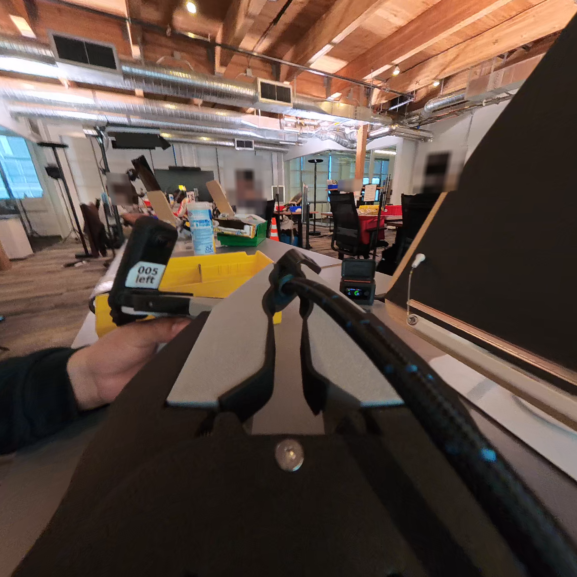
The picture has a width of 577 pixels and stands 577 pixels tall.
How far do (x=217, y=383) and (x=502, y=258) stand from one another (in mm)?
289

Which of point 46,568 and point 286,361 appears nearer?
point 46,568

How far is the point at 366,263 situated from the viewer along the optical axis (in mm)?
557

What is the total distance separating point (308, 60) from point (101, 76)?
3033mm

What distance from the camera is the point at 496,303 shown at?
0.226 m

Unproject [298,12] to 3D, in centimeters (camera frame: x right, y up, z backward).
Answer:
(13.9, 391.4, -343.6)

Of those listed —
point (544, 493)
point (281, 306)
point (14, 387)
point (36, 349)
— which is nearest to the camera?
point (281, 306)

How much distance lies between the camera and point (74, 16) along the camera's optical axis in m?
3.325

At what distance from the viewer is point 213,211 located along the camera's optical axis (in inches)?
107.77

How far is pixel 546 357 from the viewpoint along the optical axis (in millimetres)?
186

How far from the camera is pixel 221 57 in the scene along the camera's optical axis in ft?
12.744

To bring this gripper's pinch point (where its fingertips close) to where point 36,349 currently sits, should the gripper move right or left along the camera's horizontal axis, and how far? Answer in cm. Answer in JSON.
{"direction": "left", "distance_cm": 183.0}

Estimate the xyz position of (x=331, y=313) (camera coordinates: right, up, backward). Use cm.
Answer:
(1.6, -0.9, -9.1)

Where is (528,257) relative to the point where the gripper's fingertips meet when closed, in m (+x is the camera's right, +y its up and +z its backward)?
(0.218, 0.014, -0.066)

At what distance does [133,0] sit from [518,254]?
14.504 ft

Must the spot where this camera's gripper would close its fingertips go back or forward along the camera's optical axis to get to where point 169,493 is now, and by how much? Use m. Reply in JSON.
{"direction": "back", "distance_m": 0.109}

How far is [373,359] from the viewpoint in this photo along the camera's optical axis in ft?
0.248

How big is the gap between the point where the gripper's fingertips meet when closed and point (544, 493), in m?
0.272

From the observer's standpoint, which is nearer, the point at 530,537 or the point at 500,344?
the point at 530,537

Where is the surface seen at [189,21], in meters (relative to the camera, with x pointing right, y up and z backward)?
(-1.455, 3.917, -3.547)

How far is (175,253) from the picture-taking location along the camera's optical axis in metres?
1.079

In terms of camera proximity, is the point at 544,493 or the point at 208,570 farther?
the point at 544,493

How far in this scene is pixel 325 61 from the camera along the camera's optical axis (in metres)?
4.609

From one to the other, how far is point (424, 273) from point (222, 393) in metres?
0.302

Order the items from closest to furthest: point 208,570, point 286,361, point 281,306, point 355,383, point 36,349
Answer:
point 208,570, point 355,383, point 281,306, point 286,361, point 36,349

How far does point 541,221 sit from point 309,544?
0.310m

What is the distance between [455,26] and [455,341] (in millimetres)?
5004
